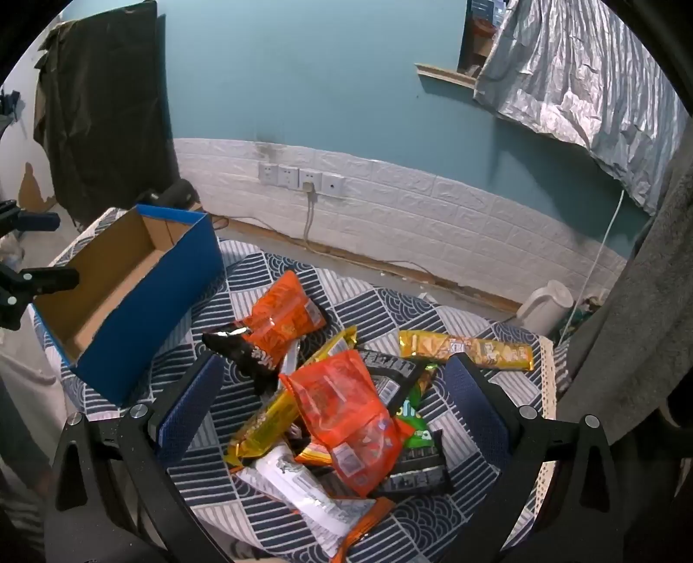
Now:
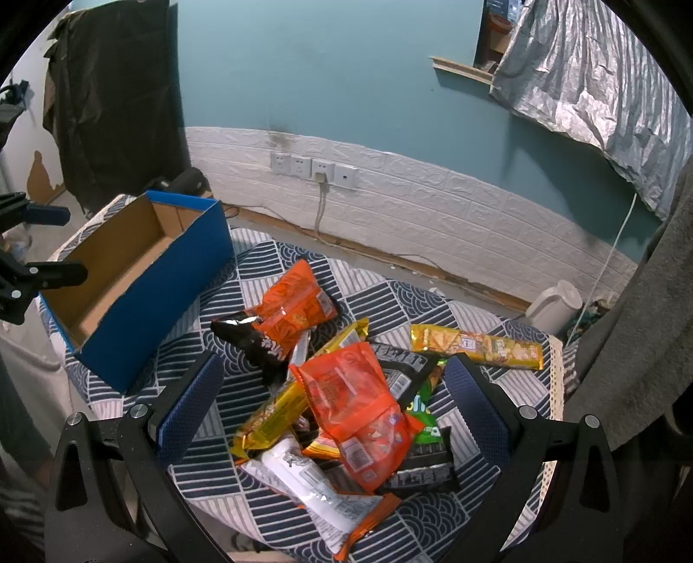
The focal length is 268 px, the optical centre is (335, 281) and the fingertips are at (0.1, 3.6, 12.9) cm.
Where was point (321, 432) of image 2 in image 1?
[312, 439]
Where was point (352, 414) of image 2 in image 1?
[342, 421]
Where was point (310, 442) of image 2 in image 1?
[302, 449]
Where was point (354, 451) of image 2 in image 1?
[345, 457]
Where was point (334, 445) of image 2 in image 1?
[326, 452]
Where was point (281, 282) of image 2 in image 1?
[269, 293]
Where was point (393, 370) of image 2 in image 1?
[382, 377]
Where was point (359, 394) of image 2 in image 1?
[348, 401]
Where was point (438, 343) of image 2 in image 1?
[427, 348]
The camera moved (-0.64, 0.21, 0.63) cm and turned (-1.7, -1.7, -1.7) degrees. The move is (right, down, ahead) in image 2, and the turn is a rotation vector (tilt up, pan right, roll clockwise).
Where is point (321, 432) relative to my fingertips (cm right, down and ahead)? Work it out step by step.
Same point in image 1: (312, 439)
Lens distortion: too large to triangulate
Depth ≈ 24.1 cm
Right of the camera ≈ -1.5 cm
Down from the camera ≈ 15.4 cm
From the fingertips = (right, down, depth) - fingertips = (-1.5, 15.4, 24.1) - (0.1, 3.6, 12.9) = (-1.6, 11.8, 11.2) cm
Would the fingertips close on that exact spot? no
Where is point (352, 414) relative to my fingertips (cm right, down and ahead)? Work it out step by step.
Same point in image 1: (342, 421)
Lens distortion: too large to triangulate
Depth ≈ 23.2 cm
Right of the camera ≈ 1.6 cm
Down from the camera ≈ 12.7 cm
From the fingertips = (right, down, depth) - fingertips = (1.6, 12.7, 23.2) - (0.1, 3.6, 12.9) = (1.5, 9.1, 10.3) cm
Would the fingertips close on that exact spot? no
